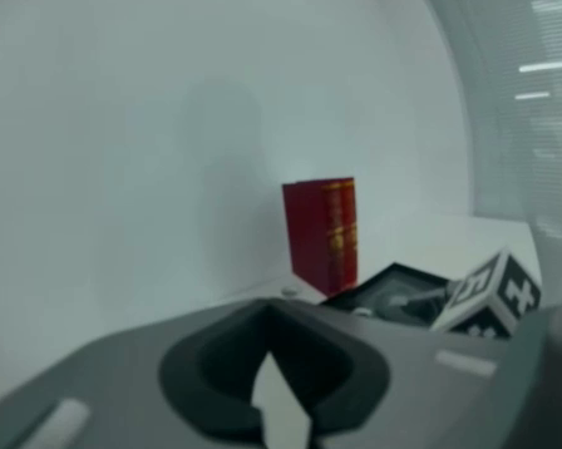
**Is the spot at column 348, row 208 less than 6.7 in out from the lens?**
nope

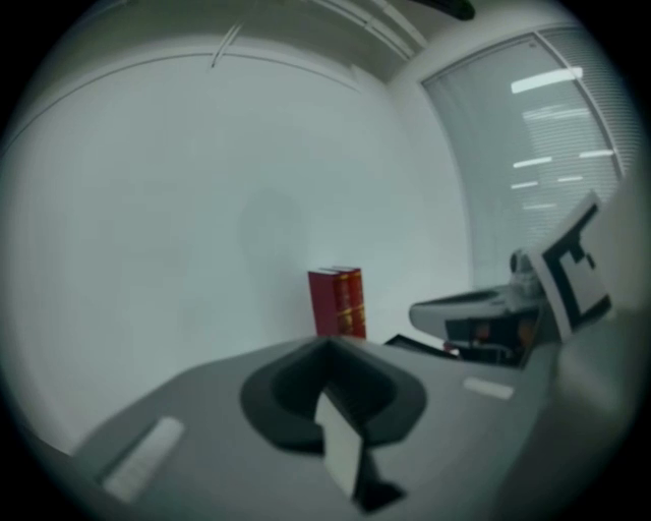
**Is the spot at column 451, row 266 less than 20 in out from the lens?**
nope

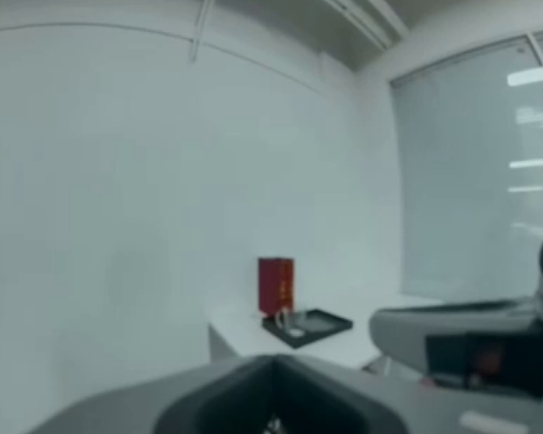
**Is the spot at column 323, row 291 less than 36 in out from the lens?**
nope

